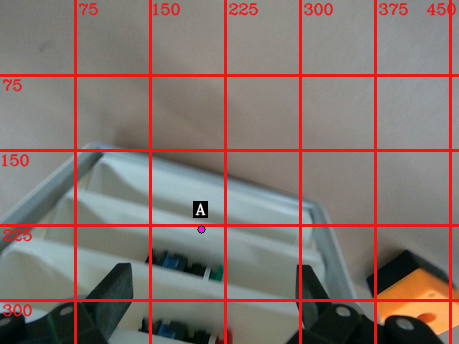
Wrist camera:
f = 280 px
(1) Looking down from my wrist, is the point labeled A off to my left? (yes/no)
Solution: Yes.
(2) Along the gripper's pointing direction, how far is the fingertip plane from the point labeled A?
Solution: Around 9.7 centimeters forward.
